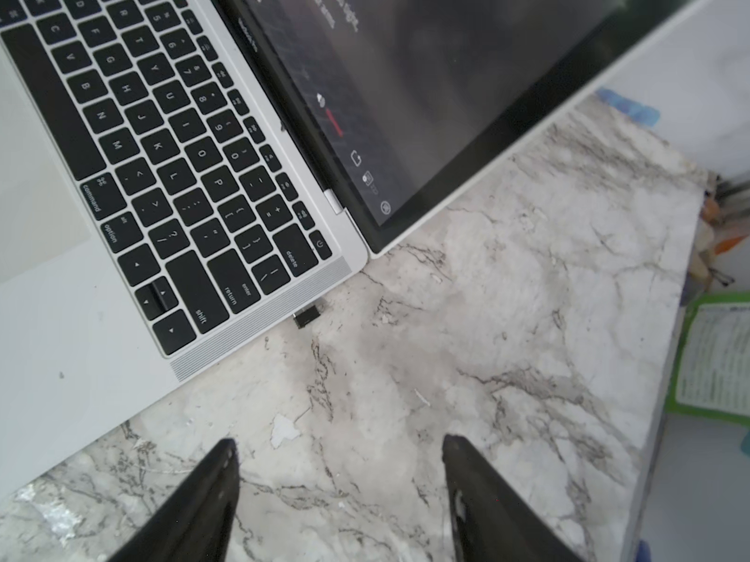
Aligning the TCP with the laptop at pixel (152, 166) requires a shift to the left.
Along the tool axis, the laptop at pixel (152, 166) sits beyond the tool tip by 4.7 in.
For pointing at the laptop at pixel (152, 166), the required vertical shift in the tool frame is up.
